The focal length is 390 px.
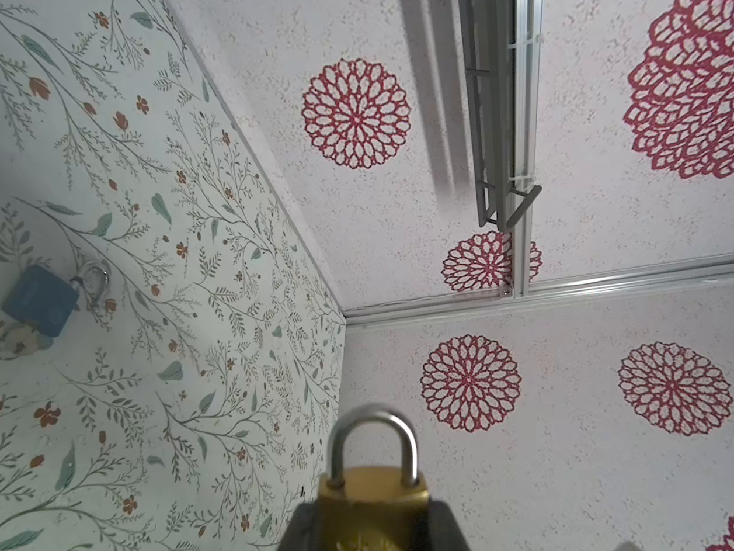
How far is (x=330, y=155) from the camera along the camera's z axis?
2.239 ft

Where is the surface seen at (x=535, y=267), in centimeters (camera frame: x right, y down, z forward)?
(35.4, -1.3, 82.4)

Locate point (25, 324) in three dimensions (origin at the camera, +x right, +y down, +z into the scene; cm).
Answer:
(-23.7, 3.3, 27.4)

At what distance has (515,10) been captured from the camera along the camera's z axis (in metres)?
0.47

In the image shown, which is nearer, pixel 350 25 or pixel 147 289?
pixel 147 289

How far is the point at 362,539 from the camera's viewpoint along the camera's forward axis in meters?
0.07

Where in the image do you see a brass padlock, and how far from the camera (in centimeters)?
[371,535], 7.3 centimeters

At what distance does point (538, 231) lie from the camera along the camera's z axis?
2.470 ft

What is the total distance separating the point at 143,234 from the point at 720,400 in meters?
0.89

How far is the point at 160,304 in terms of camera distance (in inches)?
15.77

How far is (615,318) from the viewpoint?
785 mm

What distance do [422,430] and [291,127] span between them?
587mm

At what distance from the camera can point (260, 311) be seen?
1.903 ft

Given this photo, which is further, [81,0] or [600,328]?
[600,328]

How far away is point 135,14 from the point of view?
43.4 centimetres

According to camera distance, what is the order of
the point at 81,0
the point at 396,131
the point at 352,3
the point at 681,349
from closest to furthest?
the point at 81,0
the point at 352,3
the point at 396,131
the point at 681,349

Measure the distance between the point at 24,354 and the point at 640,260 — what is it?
93.9cm

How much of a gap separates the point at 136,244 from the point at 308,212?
419mm
